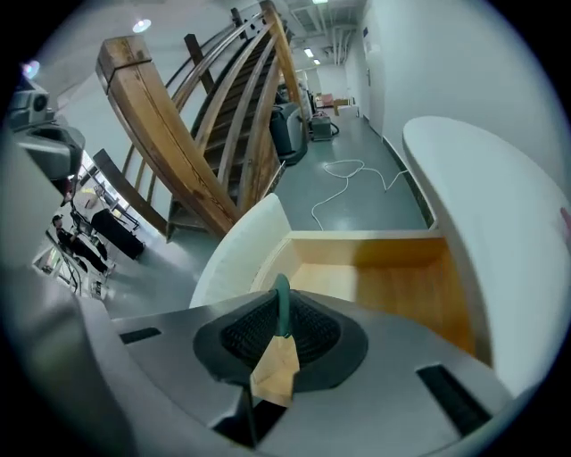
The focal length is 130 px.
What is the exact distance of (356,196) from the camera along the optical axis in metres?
1.046

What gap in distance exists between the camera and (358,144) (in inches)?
65.44

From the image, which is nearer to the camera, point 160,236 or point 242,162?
point 242,162

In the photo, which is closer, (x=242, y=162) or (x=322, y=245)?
(x=322, y=245)

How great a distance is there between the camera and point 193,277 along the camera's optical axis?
97.9 centimetres

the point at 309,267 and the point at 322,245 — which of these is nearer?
the point at 322,245

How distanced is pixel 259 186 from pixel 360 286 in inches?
43.81

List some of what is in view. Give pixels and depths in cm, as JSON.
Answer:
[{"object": "open drawer", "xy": [393, 286], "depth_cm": 20.3}]

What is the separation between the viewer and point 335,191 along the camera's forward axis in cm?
114.9

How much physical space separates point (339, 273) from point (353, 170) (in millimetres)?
1380

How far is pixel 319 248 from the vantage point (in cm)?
22.4

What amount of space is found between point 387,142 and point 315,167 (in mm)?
1120

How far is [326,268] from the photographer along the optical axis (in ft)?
0.868

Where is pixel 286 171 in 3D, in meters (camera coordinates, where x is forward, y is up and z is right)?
(1.572, 0.653, 0.012)

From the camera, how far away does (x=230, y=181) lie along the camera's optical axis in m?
1.068

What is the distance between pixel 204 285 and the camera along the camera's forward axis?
0.114 meters

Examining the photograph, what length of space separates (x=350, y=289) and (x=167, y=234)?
1.985m

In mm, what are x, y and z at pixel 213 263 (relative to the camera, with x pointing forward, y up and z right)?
(128, -40, -75)
